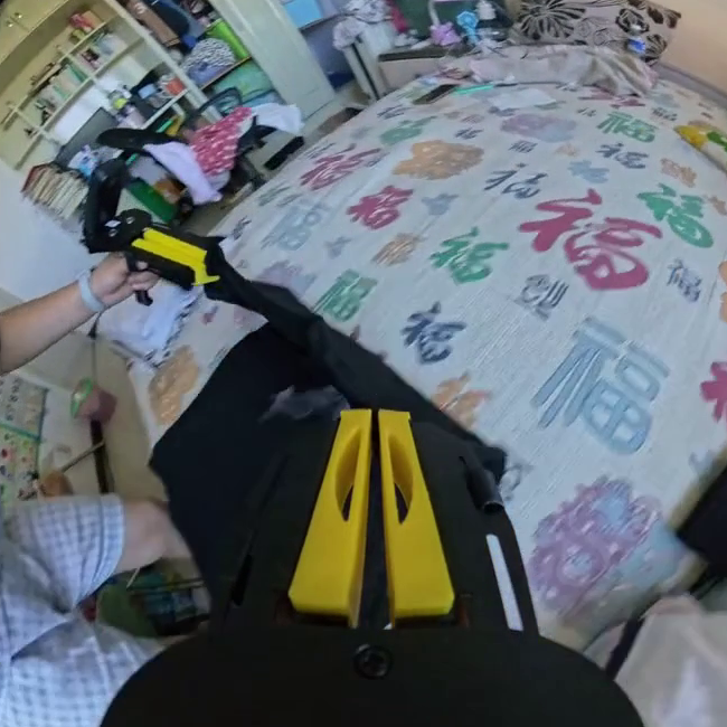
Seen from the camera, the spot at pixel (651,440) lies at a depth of 248 mm.
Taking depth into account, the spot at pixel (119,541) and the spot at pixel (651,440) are 879 mm apart.
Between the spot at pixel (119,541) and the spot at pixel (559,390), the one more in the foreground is the spot at pixel (559,390).
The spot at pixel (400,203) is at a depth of 574 mm.
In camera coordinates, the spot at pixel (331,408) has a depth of 413 mm.
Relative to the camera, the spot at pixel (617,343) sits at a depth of 307 mm.
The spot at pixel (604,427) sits 277 mm from the camera.
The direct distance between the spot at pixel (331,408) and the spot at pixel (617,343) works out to 378 mm.
